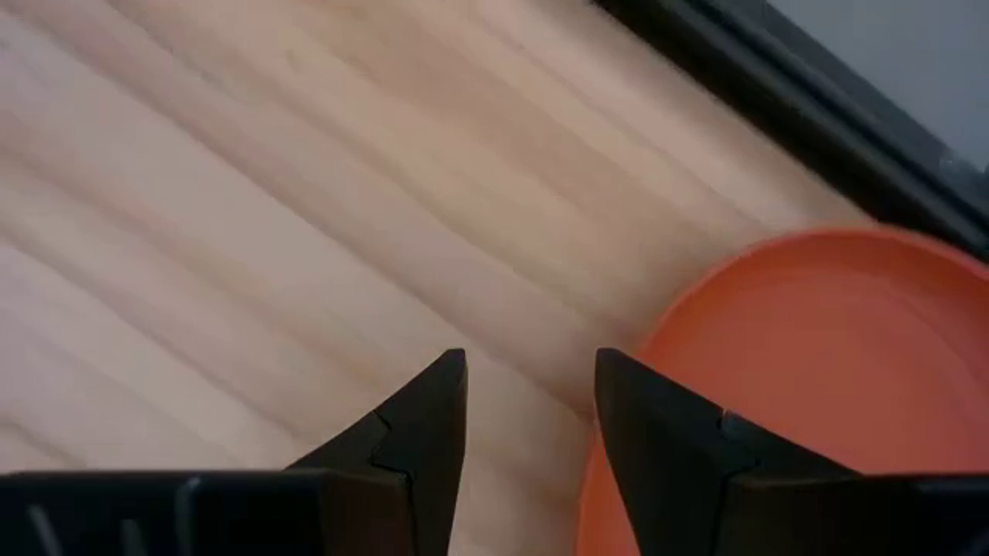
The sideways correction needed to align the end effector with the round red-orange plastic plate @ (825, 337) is 0.114 meters to the right.
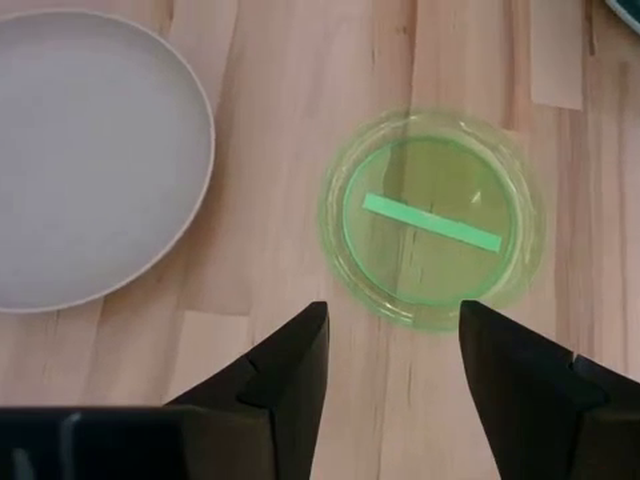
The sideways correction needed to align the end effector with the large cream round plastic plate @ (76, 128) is 0.201 meters to the left.
